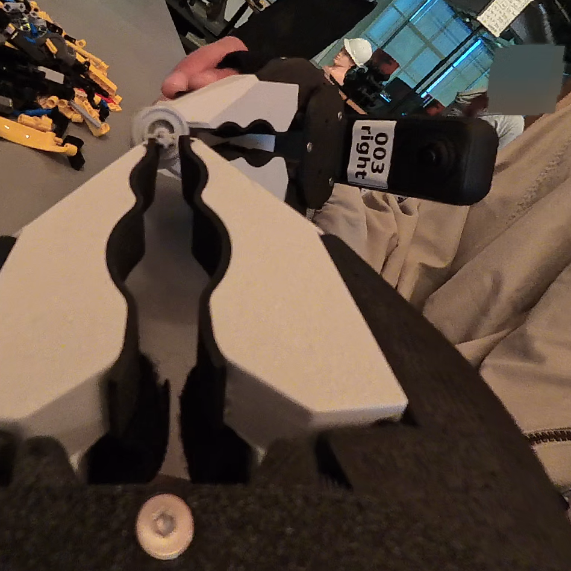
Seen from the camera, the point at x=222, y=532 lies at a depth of 55 millimeters.
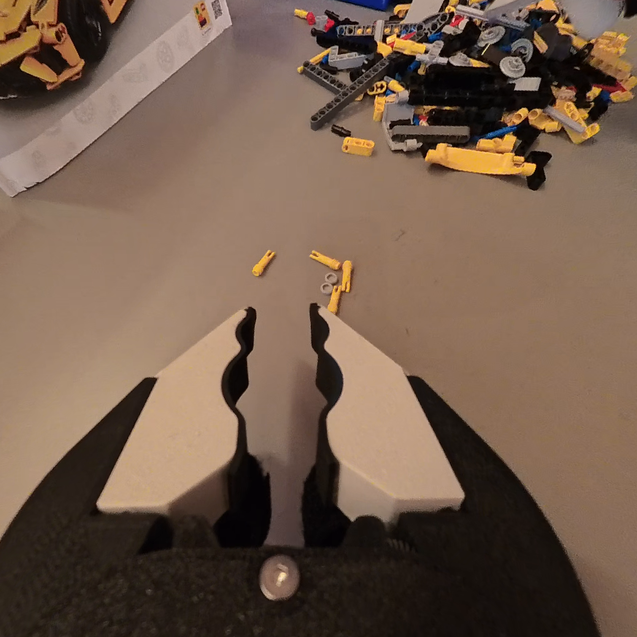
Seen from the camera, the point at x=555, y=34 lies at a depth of 292 millimeters.
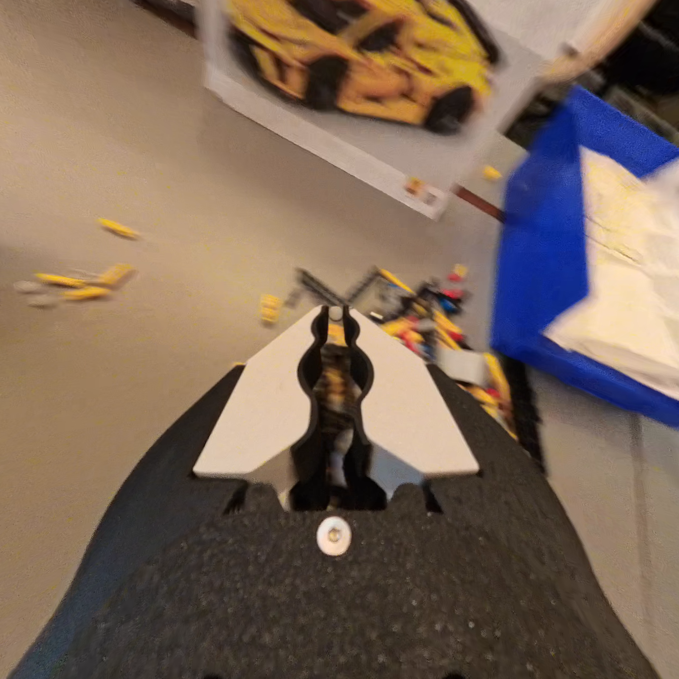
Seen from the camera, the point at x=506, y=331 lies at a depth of 256 millimeters.
